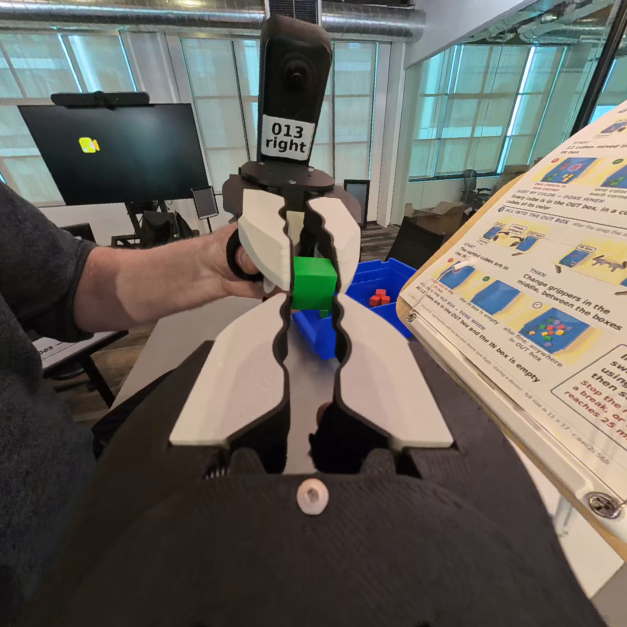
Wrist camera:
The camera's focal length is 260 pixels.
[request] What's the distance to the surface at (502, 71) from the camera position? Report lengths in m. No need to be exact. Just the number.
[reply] 4.4
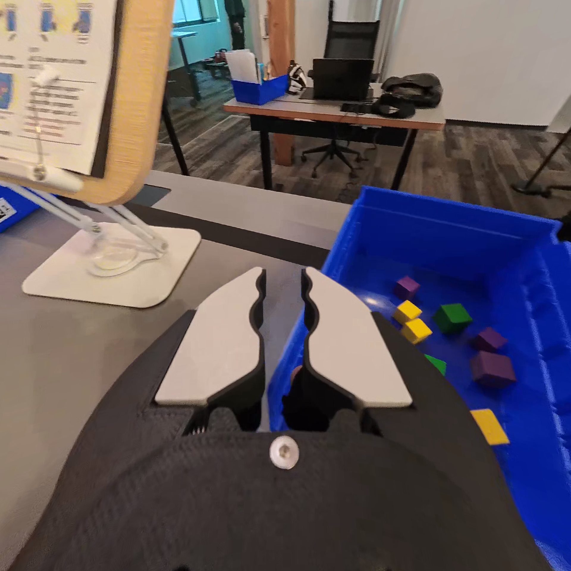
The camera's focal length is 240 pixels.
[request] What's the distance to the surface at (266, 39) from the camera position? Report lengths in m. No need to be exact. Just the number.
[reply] 3.1
